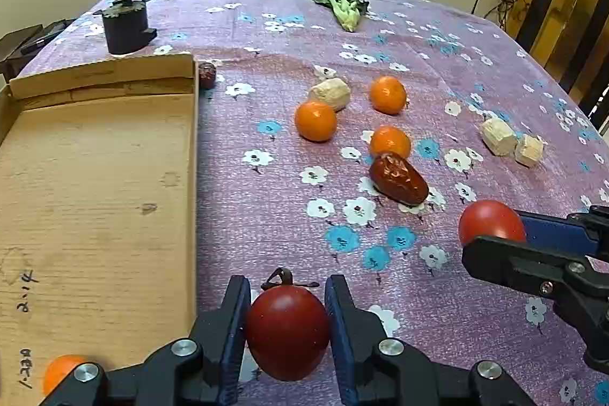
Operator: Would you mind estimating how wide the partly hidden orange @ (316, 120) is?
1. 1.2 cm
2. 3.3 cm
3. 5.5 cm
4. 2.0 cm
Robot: 2. 3.3 cm
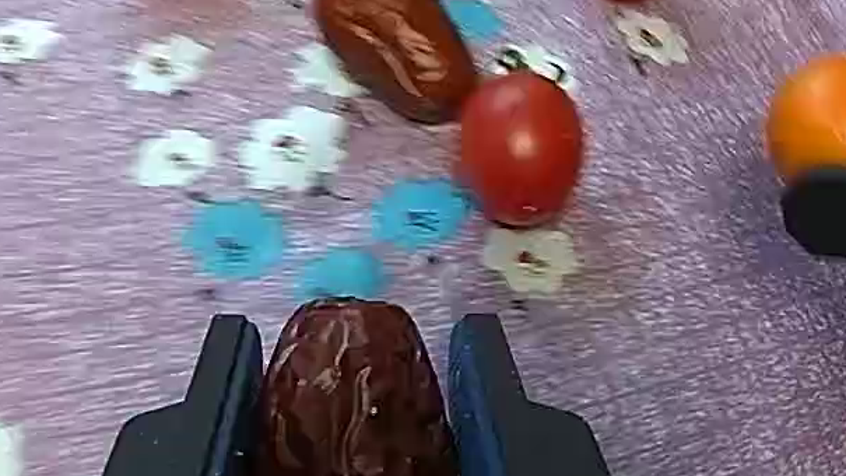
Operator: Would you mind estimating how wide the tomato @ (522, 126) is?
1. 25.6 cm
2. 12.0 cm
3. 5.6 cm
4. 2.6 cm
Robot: 4. 2.6 cm
